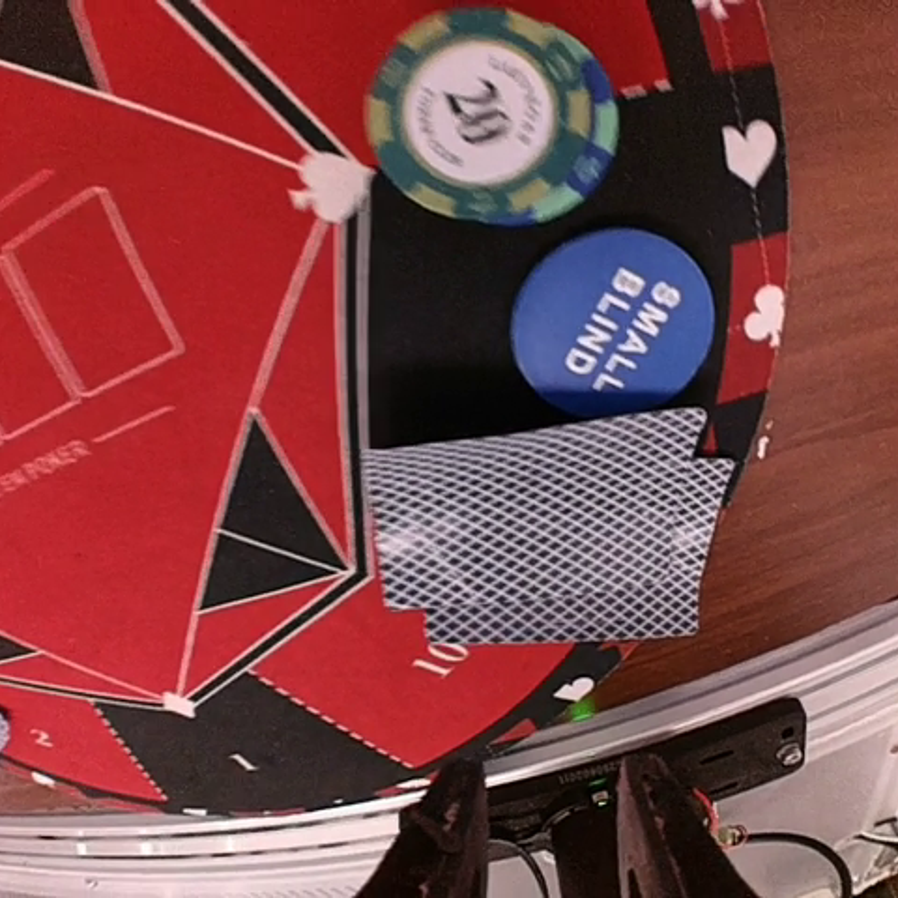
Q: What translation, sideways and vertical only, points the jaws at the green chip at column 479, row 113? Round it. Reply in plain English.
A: For the TCP to aim directly at the green chip at column 479, row 113, the required in-plane correction is 1 cm left and 10 cm up.
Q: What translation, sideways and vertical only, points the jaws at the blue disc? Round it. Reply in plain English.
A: For the TCP to aim directly at the blue disc, the required in-plane correction is 1 cm right and 5 cm up.
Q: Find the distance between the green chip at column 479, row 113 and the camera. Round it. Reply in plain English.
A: The green chip at column 479, row 113 appears at a camera distance of 10 cm.
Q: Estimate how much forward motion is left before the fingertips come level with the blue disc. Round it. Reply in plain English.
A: The forward distance from the fingertips along the gripper's pointing direction to the blue disc is 8 cm.
